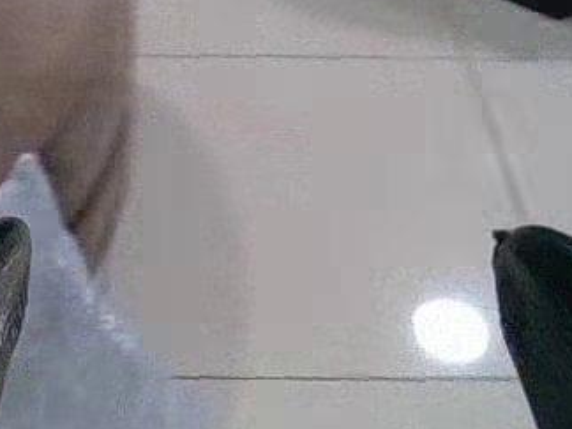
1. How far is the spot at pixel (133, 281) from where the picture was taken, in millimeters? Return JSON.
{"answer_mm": 858}
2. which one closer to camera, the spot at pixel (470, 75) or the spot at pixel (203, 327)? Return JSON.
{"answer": "spot at pixel (203, 327)"}
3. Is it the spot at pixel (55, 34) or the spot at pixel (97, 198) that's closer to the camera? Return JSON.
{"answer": "spot at pixel (55, 34)"}
